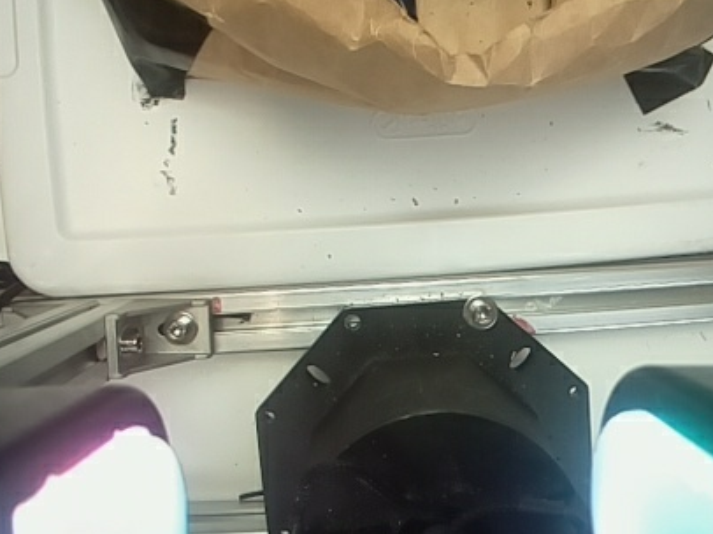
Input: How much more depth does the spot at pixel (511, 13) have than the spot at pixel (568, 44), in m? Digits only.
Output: 0.089
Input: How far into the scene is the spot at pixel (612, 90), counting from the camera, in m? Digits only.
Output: 0.249
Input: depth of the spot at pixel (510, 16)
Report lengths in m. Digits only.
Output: 0.238
